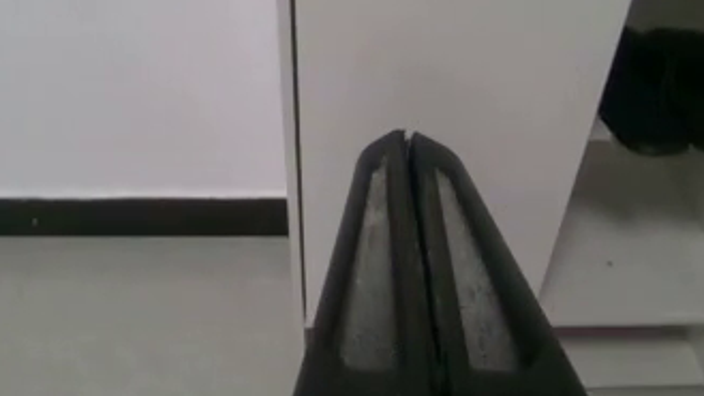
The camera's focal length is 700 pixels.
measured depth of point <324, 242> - 63 cm
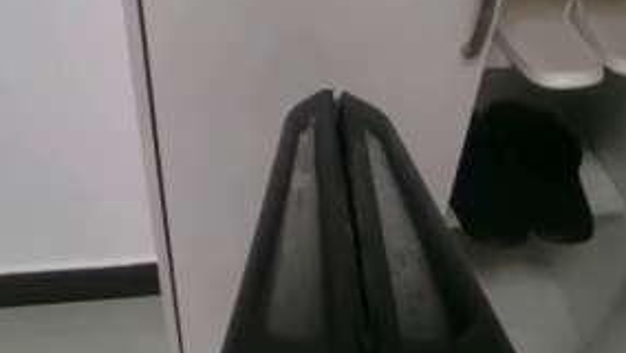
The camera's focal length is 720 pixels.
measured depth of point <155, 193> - 54 cm
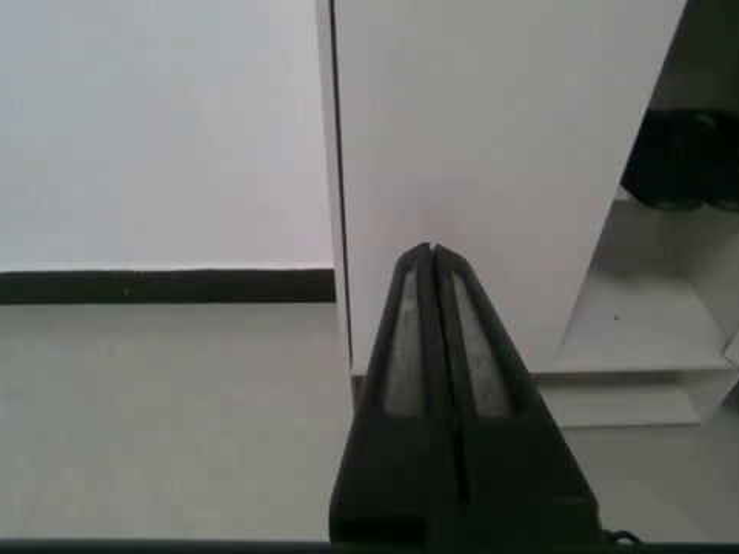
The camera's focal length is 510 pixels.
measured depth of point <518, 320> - 53 cm
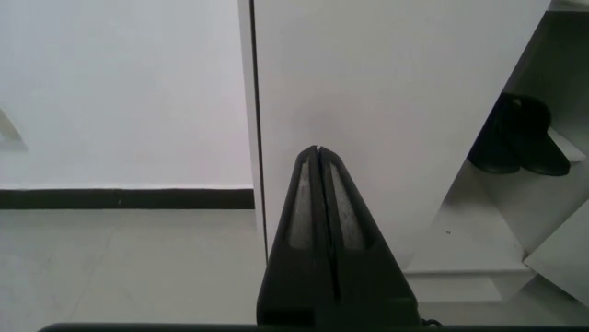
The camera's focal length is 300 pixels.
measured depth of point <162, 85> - 56 cm
